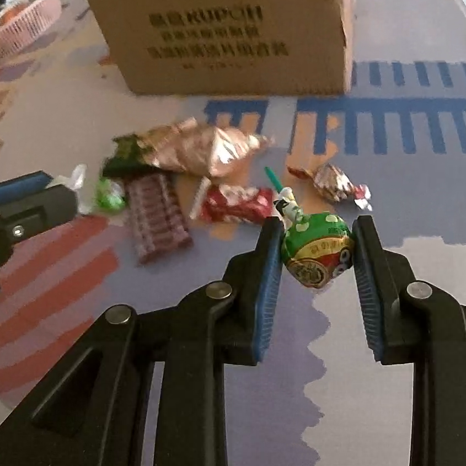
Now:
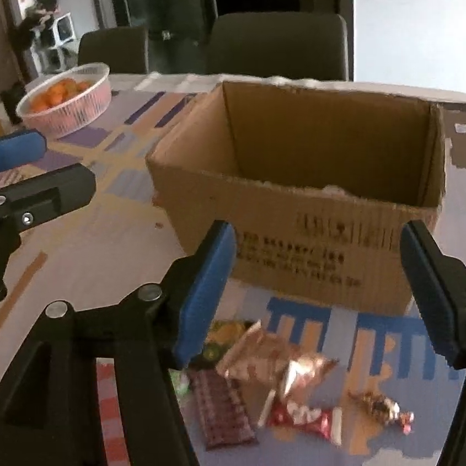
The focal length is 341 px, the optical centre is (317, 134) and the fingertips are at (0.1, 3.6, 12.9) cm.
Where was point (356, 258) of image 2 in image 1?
[274, 9]
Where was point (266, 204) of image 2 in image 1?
out of view
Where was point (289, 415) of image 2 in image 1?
[222, 198]
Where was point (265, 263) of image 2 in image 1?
[194, 51]
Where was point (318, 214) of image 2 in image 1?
out of view
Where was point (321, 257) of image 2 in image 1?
[240, 18]
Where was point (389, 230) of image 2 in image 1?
out of view
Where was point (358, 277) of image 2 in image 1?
[283, 38]
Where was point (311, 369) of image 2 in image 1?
[243, 142]
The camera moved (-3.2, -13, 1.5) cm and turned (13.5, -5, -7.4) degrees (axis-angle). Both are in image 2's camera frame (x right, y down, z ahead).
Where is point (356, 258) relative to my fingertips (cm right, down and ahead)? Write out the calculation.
In image 1: (274, 9)
Lens distortion: too large to triangulate
Depth ≈ 24.0 cm
Right of the camera ≈ 2.9 cm
Down from the camera ≈ 9.3 cm
From the fingertips = (right, down, depth) − fingertips = (2.9, 9.3, 24.0) − (0.1, 3.6, 12.9) = (2.8, 5.7, 11.1) cm
Would closing now pinch that exact spot? no
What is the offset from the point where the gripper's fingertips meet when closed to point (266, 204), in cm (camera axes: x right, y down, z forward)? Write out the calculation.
In image 1: out of view, so can't triangulate
Depth ≈ 23.2 cm
Right of the camera ≈ -3.6 cm
Down from the camera ≈ 4.9 cm
From the fingertips = (right, down, depth) − fingertips = (-3.6, 4.9, 23.2) − (0.1, 3.6, 12.9) = (-3.7, 1.3, 10.3) cm
Would closing now pinch that exact spot? no
